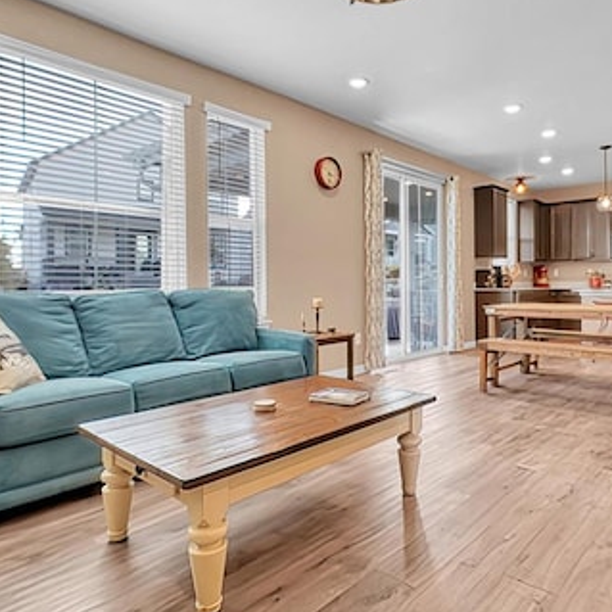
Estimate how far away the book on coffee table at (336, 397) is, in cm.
229.1
